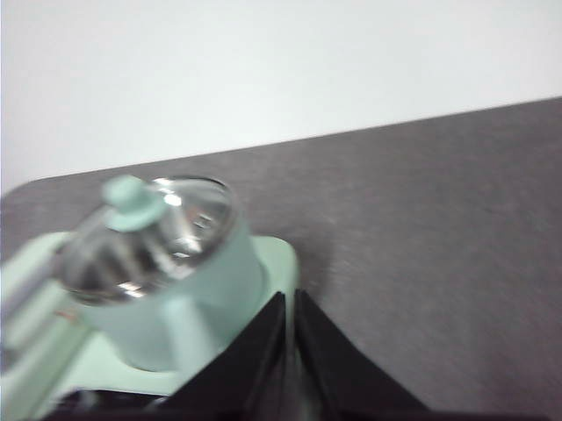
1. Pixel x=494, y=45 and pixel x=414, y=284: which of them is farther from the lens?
Pixel x=494, y=45
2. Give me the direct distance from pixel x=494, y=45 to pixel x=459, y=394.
54.2 cm
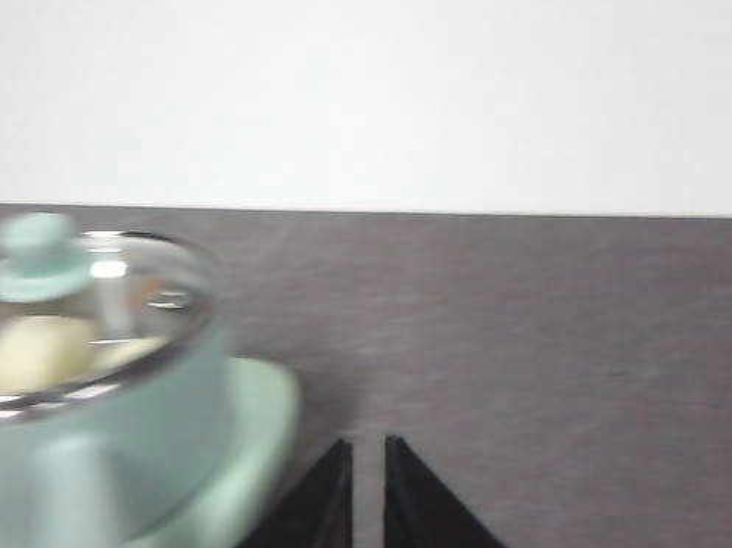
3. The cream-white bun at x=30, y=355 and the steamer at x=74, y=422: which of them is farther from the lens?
The cream-white bun
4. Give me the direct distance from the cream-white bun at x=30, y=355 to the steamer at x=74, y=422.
7.9 cm
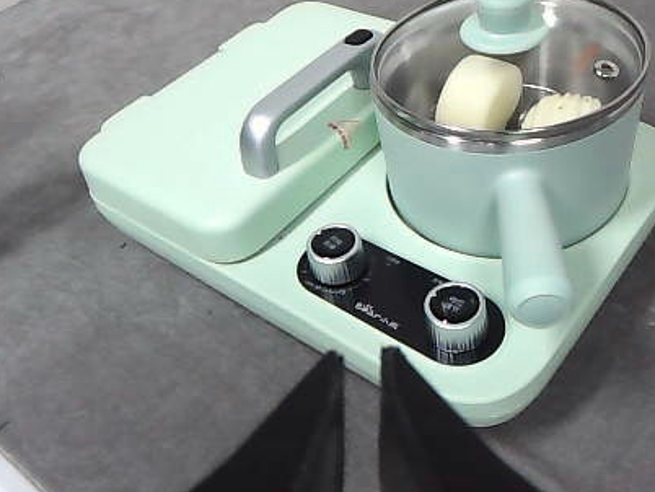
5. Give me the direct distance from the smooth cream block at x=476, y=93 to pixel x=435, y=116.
3.0 cm
